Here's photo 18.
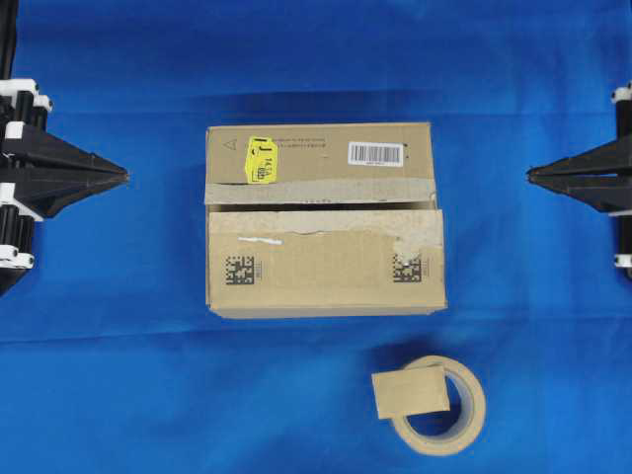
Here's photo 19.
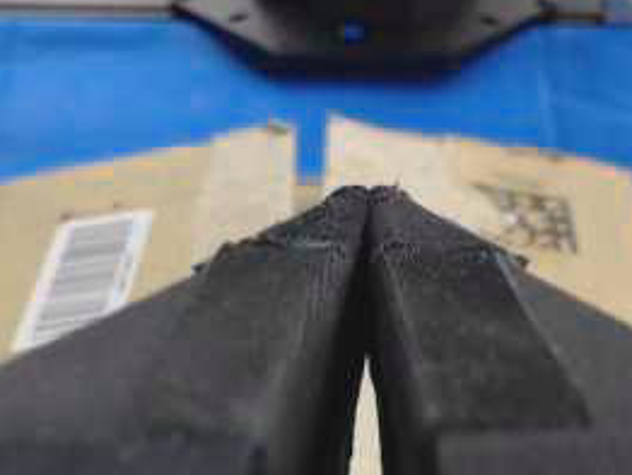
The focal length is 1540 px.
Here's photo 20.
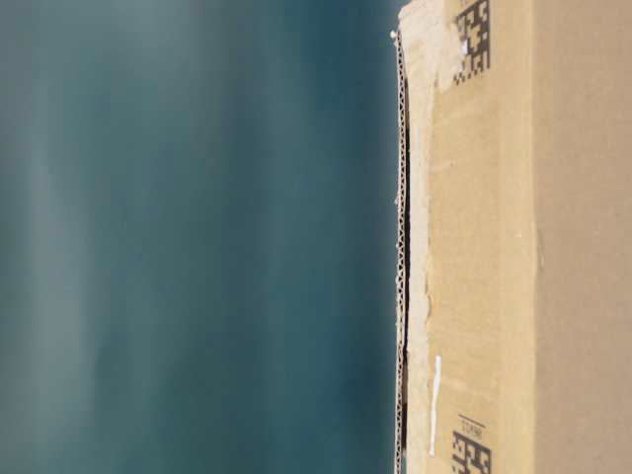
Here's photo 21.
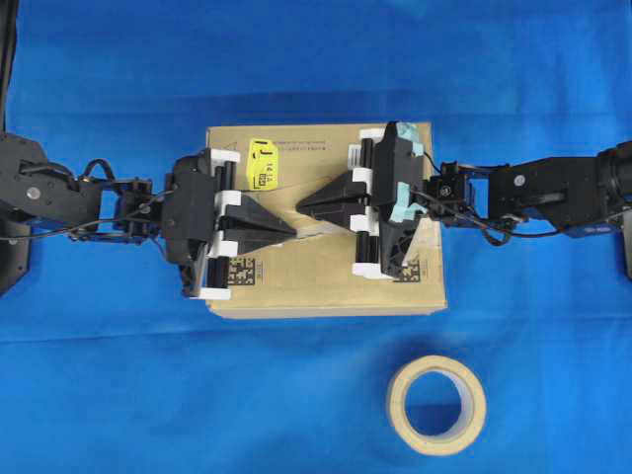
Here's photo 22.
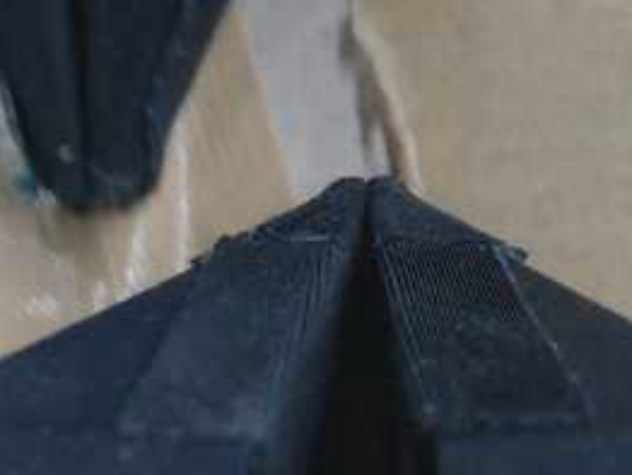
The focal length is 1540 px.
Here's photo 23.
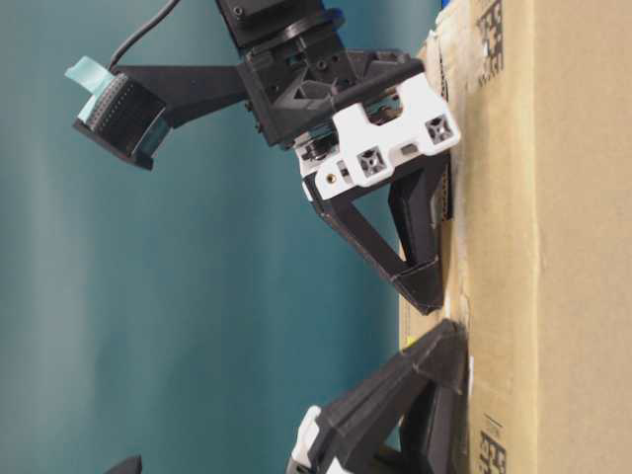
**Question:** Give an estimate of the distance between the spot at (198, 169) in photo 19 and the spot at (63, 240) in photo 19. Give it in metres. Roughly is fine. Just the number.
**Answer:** 0.05

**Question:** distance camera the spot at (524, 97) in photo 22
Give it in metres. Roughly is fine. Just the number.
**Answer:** 0.16

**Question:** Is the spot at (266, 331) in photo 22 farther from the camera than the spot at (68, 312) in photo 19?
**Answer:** no

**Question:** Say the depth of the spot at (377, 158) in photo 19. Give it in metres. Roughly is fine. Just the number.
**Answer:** 0.48

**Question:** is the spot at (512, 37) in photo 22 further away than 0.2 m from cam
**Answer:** no

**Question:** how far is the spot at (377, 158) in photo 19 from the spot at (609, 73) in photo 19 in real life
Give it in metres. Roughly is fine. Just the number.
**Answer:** 0.29

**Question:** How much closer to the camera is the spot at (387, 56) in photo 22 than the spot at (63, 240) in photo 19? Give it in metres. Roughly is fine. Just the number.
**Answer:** 0.28

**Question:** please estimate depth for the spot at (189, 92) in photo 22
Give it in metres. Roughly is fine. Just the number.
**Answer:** 0.15

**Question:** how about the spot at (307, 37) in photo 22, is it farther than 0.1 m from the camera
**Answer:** yes

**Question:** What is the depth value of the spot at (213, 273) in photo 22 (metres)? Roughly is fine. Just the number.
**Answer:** 0.12

